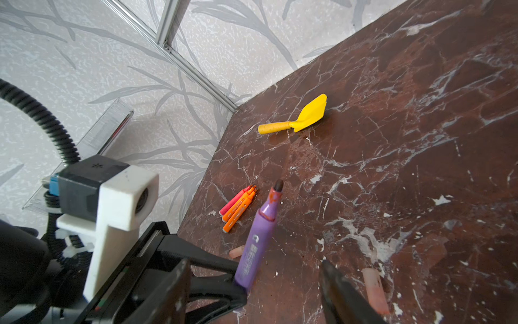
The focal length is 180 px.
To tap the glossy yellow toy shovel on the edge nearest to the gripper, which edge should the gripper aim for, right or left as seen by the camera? left
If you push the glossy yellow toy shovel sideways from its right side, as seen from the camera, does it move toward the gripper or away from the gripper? toward the gripper
